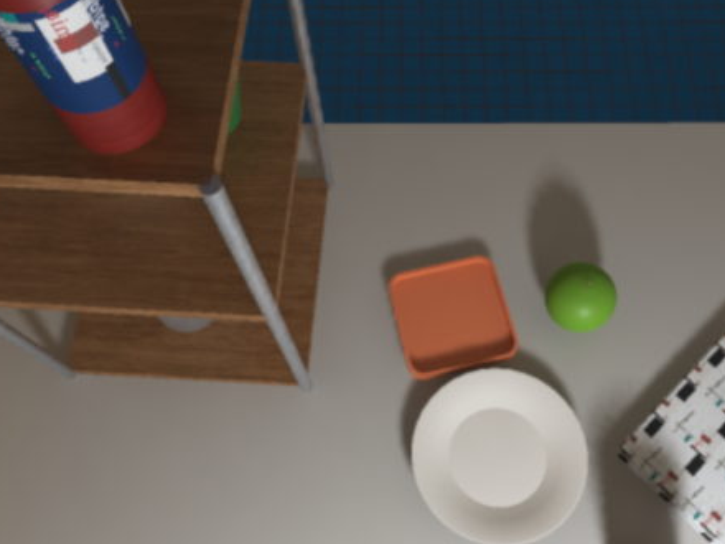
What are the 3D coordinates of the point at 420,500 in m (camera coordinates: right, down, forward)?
(0.065, 0.252, 0.800)

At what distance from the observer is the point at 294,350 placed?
71.9cm

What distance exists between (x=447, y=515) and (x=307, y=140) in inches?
20.31

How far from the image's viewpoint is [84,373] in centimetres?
87.6

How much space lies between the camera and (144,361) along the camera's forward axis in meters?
0.866

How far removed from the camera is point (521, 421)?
82.4cm

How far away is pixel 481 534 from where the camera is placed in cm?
76.3

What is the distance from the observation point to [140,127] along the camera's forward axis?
1.435ft

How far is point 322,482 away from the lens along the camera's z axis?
0.814 meters

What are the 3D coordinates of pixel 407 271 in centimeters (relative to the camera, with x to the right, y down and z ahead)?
(5.6, -0.1, 89.4)

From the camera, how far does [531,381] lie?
0.824 meters

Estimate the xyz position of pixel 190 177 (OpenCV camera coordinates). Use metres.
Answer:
(-0.101, -0.055, 0.439)

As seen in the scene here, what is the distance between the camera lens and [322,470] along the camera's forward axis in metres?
0.819
